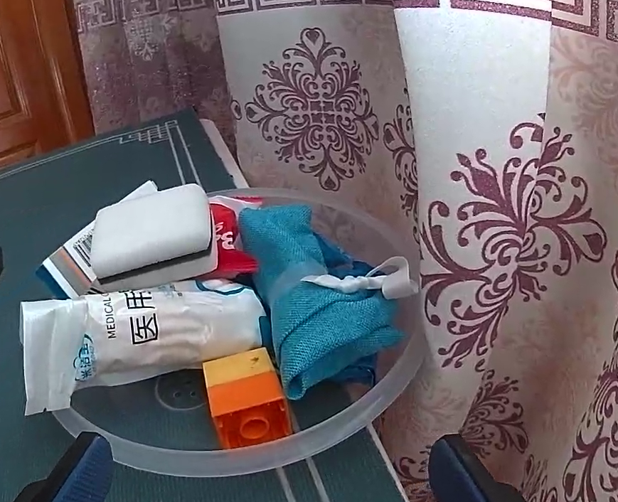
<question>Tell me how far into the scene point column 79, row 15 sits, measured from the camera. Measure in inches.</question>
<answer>approximately 19.3 in</answer>
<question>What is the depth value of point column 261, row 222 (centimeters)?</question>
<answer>approximately 22.9 cm</answer>
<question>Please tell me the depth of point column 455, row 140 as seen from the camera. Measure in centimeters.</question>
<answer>approximately 14.0 cm</answer>
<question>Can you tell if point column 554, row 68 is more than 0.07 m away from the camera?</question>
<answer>yes</answer>
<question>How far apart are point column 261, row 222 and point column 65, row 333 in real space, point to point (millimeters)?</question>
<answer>approximately 113 mm</answer>
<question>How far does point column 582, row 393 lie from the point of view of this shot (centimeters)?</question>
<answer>approximately 18.3 cm</answer>
